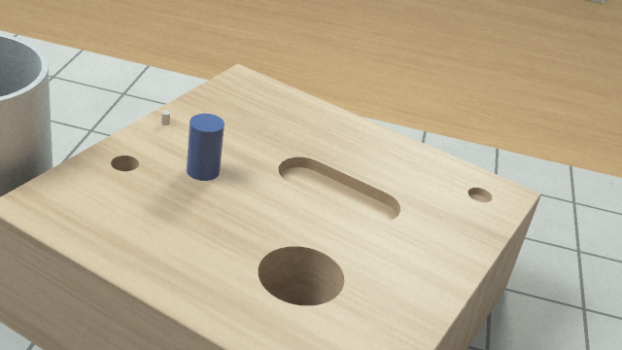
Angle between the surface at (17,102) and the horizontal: 90 deg
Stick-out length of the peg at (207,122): 3 cm
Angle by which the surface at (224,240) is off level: 0 deg
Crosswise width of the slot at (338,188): 3 cm
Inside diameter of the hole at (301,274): 4 cm
